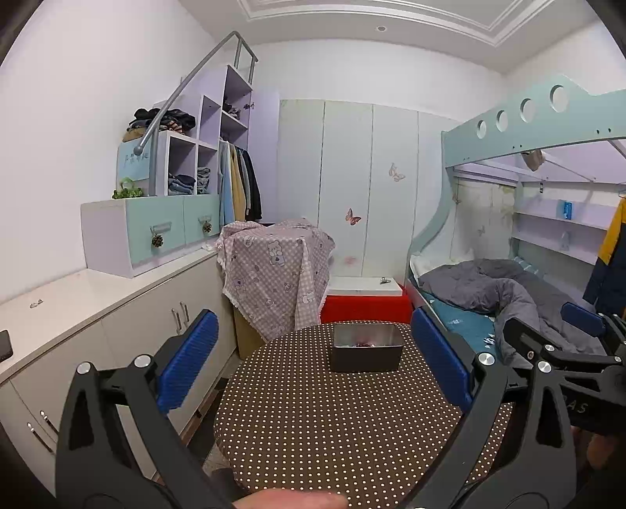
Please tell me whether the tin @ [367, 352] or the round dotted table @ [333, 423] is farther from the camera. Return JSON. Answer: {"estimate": "tin"}
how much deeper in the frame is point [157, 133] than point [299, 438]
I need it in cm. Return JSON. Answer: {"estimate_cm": 51.0}
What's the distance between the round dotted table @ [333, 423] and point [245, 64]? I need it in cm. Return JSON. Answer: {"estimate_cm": 238.6}
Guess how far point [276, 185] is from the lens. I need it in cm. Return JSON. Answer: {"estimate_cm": 185.4}
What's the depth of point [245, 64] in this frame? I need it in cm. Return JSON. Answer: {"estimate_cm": 165.0}
